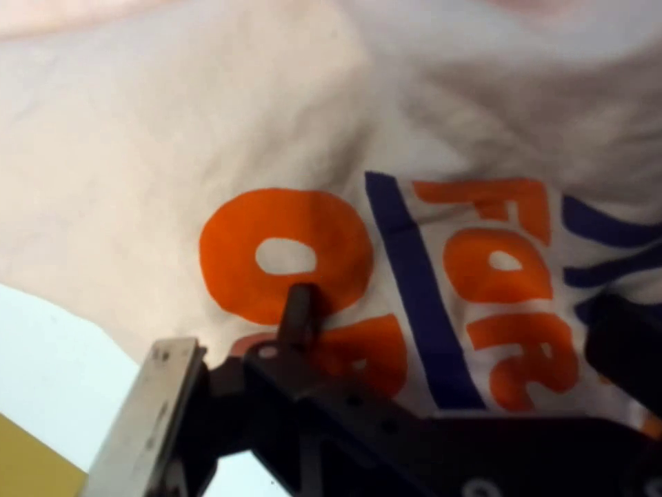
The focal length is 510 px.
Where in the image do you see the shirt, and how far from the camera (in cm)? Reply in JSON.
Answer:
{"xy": [96, 173], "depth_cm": 16.9}

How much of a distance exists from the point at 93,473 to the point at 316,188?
0.093 metres

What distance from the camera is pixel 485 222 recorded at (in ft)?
0.462

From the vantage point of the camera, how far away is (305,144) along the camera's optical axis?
14.7cm

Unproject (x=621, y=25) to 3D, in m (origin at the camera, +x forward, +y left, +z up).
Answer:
(0.116, -0.069, 0.053)

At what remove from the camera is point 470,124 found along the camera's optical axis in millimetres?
135

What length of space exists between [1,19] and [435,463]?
0.190 metres

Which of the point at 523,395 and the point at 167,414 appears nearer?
the point at 167,414

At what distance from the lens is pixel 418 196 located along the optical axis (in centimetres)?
14.5

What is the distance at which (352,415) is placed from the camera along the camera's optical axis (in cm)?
8.6

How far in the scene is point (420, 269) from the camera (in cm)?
14.8

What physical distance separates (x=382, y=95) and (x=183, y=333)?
0.103 meters

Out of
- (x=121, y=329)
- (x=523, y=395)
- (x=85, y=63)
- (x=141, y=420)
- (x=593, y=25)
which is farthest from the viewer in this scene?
(x=121, y=329)

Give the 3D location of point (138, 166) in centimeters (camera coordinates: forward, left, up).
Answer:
(16.4, 6.1, 2.6)

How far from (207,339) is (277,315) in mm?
29

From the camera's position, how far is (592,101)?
0.123 m

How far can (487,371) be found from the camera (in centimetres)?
14.4

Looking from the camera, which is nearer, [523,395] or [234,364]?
[234,364]
